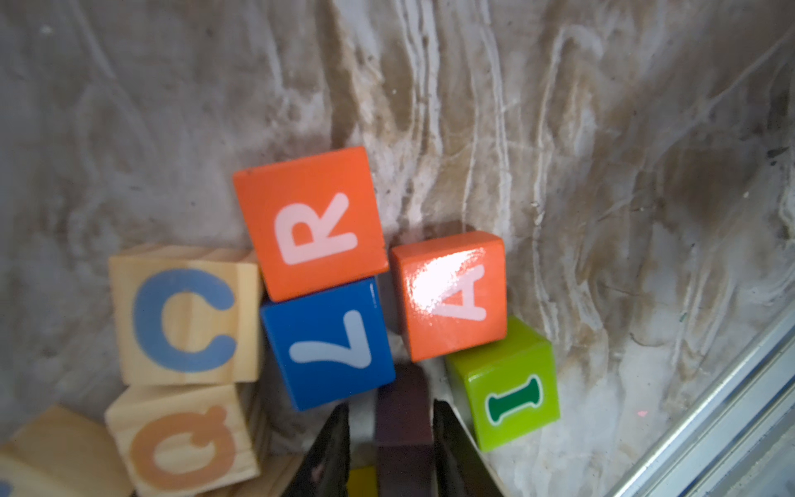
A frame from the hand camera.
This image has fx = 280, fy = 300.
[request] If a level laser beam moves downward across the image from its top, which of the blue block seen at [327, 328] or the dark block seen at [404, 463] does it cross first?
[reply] the blue block
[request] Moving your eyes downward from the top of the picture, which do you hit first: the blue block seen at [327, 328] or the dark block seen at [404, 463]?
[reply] the blue block
